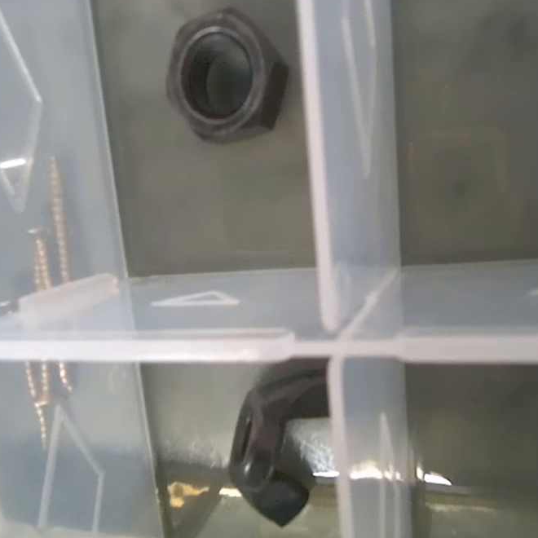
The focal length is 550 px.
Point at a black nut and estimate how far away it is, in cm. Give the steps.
Position in the image: (228, 72)
Edges: (180, 112), (271, 43)
Size in pixels = √((271 − 180)² + (112 − 43)²) = 114 px
True size ≈ 2.2 cm
Distance from the camera = focal length × true size ÷ size in pixels = 550 × 2.2 ÷ 114 = 10.6 cm
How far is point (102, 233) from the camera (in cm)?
12.8
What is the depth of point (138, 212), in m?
0.131
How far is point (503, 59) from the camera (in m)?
0.102
